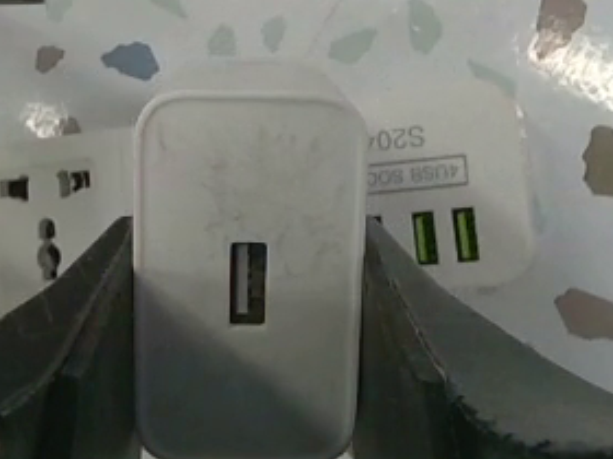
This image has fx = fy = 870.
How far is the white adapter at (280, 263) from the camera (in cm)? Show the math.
Real size ≈ 3.1 cm
Endpoints: (134, 263), (362, 263)
Apparent size = 362 − 134 = 228 px
Distance = focal length × real size / apparent size = 870 × 3.1 / 228 = 11.8 cm
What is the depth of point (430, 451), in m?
0.07
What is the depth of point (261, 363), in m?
0.12
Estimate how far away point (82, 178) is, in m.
0.24
